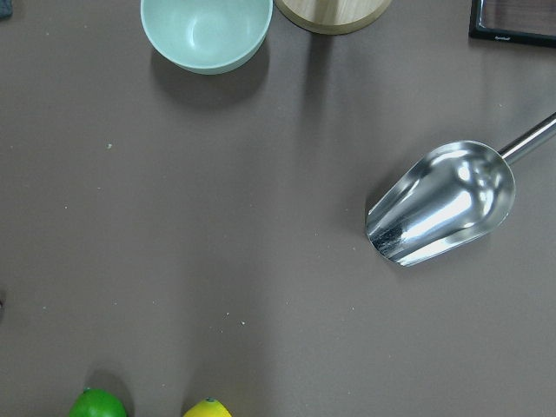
Operator: the depth at the surface at 105,312? I need it in millimeters. Number only.
Robot: 439
Operator: Need depth of the surface at 511,347 from the camera. I need it in millimeters. Number only.
Robot: 419
Operator: What depth does the camera see the surface at 473,89 at? I need it in millimeters. Number only.
Robot: 445
